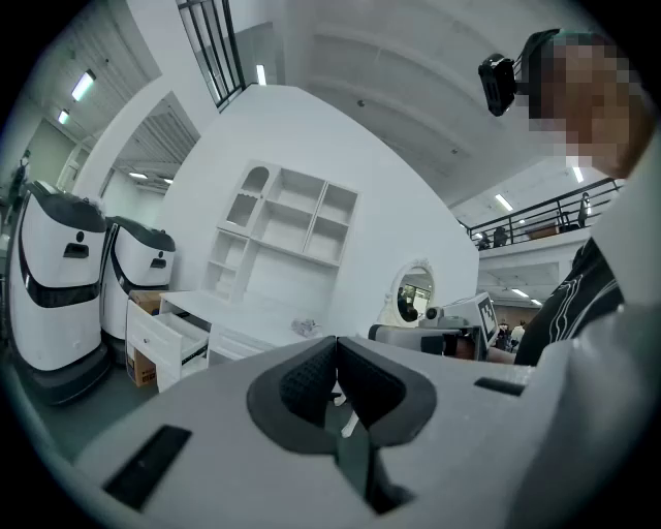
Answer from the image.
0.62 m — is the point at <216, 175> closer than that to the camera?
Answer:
no
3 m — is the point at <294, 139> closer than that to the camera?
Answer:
yes
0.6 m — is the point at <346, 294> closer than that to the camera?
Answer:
no
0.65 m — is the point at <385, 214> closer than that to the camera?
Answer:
no
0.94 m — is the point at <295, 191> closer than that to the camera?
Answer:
no
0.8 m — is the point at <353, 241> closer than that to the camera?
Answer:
no
